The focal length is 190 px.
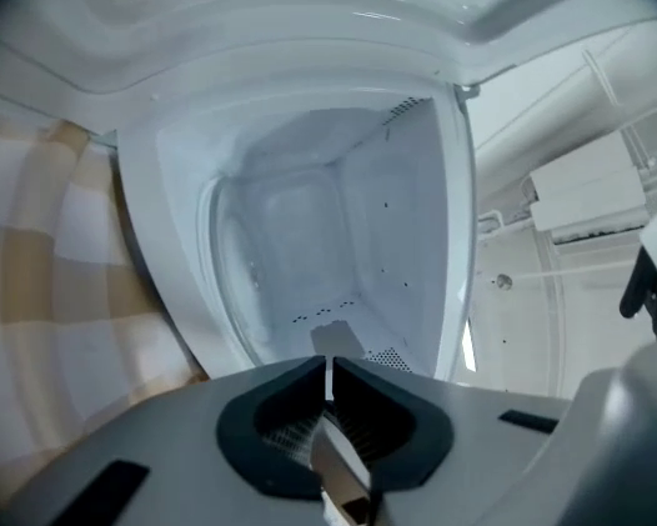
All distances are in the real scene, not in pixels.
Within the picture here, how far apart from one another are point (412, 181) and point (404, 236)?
2.87 inches

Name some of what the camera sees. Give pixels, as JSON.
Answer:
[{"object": "beige checked cloth", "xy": [5, 289]}]

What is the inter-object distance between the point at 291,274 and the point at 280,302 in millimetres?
64

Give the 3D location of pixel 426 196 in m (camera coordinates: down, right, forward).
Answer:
(-0.056, 0.082, 0.143)

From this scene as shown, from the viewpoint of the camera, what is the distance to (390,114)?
13.0 cm

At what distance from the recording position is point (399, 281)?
10.21 inches

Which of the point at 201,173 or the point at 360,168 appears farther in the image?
the point at 360,168

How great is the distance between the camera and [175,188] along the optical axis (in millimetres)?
88

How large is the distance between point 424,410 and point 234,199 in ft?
0.934

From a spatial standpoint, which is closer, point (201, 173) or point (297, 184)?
point (201, 173)

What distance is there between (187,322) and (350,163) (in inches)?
11.11

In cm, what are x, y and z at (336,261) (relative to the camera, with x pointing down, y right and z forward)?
(-0.3, 1.7, 39.9)

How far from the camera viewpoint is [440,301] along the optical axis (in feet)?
0.517

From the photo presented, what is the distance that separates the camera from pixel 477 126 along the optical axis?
700 mm

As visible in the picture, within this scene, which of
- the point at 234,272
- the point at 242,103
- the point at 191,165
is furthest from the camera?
the point at 234,272

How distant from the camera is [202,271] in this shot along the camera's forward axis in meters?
0.105

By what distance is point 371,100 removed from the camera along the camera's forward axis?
10.4 centimetres

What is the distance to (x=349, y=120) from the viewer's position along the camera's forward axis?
157 mm
